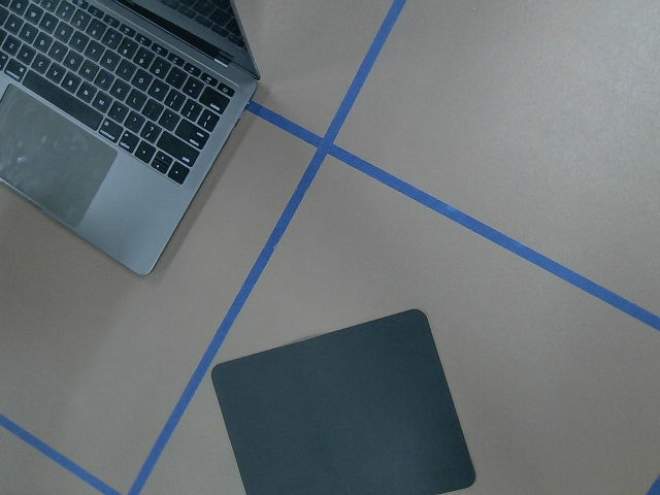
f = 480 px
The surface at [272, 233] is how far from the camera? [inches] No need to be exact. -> 17 inches from the camera.
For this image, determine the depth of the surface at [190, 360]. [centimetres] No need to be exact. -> Estimated at 45 centimetres.
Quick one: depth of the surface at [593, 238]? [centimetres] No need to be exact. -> It's about 40 centimetres away.
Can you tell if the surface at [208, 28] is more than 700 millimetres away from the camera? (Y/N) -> N
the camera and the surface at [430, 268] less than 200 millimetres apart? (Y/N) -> N
